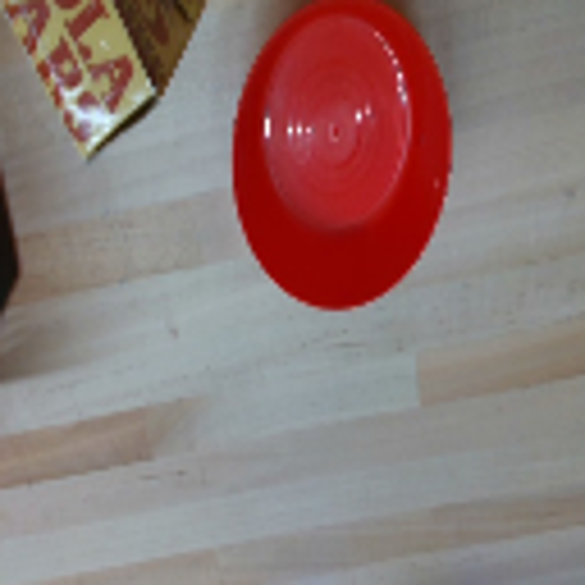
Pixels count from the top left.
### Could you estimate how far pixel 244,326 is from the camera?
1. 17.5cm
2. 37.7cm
2.

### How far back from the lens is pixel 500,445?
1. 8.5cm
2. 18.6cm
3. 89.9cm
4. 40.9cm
4.

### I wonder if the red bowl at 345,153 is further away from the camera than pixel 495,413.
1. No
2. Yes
1.

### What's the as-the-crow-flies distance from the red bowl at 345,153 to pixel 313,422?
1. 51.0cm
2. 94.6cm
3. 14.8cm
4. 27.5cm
3.

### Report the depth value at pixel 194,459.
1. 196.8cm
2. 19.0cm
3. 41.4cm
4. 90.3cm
3.

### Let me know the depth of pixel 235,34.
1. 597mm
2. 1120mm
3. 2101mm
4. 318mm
4.

